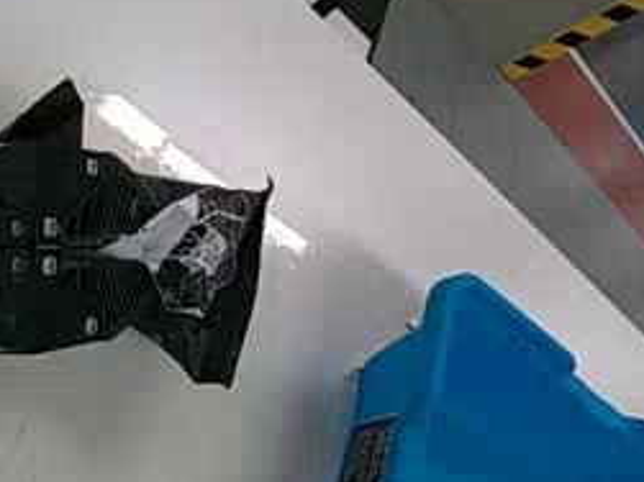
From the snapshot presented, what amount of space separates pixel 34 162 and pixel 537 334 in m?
0.246

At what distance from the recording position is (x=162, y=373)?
0.229 meters

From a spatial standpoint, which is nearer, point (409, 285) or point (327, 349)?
point (327, 349)

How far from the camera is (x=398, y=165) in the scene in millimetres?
379

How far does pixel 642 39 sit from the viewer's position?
461.0 centimetres

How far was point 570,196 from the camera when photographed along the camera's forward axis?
8.466 ft

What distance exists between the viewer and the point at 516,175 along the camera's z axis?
224.8 cm

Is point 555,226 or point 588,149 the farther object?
point 588,149

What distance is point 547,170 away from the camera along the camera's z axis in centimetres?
247.9

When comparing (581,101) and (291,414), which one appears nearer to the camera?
(291,414)

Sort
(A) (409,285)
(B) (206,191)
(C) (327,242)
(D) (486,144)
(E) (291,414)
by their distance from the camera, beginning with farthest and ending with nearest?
1. (D) (486,144)
2. (A) (409,285)
3. (C) (327,242)
4. (E) (291,414)
5. (B) (206,191)

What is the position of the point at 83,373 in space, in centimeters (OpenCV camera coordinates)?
(-8.9, 5.0, 20.9)

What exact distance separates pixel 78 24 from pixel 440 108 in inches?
72.67

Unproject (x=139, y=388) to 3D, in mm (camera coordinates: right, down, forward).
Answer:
(-72, 59, 221)

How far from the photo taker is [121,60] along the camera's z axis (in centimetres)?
26.1

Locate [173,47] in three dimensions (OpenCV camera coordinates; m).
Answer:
(-0.075, -0.098, 0.283)

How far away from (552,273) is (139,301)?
40.7cm

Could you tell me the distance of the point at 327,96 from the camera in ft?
1.148

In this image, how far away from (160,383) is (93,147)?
10.4 cm

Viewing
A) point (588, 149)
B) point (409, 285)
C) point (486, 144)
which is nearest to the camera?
point (409, 285)

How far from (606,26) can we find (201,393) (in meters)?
2.382

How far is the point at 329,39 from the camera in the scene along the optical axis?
368 millimetres

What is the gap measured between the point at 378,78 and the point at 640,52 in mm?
4928
